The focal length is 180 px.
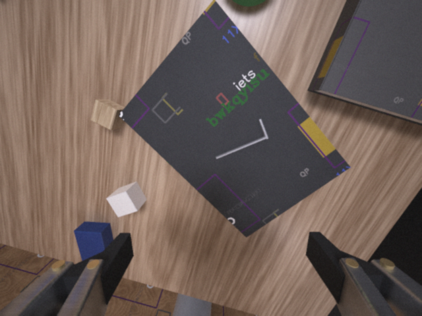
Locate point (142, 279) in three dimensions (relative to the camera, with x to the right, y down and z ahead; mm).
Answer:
(-117, 209, 314)

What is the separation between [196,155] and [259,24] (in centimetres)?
15.1

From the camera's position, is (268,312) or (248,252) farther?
(268,312)

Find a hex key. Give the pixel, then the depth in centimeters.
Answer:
(249, 144), 19.9 centimeters

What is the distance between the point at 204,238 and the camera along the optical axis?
27.6cm

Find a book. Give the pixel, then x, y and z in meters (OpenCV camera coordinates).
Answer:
(223, 117), at (0.014, -0.043, 0.195)

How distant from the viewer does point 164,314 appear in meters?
0.47

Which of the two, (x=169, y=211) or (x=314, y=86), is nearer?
(x=314, y=86)

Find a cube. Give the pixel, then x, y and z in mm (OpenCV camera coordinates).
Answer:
[126, 199], at (-106, 53, 230)

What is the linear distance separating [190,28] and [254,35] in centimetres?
6.6

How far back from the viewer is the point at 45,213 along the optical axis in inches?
11.29

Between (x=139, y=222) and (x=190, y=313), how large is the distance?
0.922 feet

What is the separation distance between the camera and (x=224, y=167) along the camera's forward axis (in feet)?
0.70

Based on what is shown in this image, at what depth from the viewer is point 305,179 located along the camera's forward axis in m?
0.21

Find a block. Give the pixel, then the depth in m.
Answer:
(93,238), 0.263 m

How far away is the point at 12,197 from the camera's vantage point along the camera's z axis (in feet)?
0.93

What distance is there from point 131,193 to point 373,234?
1.080 feet

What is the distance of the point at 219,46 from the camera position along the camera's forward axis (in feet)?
0.57

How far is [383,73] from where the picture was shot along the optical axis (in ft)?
0.54

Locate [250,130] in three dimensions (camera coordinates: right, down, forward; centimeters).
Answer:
(4.3, -3.0, 19.7)
